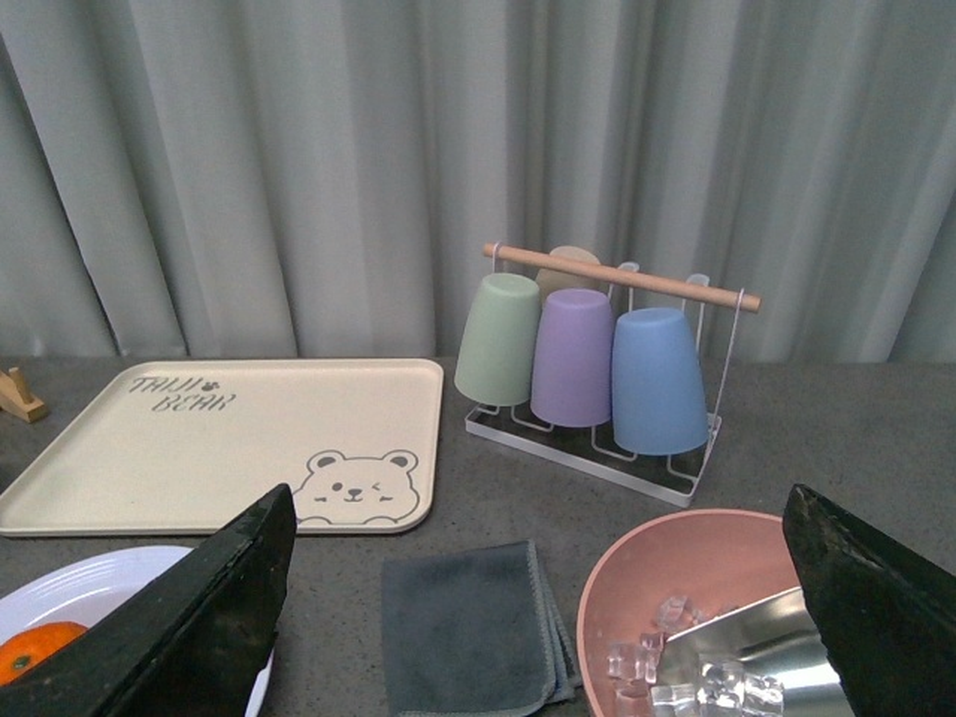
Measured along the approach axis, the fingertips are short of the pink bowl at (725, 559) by 19.7 cm.
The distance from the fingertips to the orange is 38.5 cm.
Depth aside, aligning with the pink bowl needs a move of 15.3 cm right and 23.5 cm down.
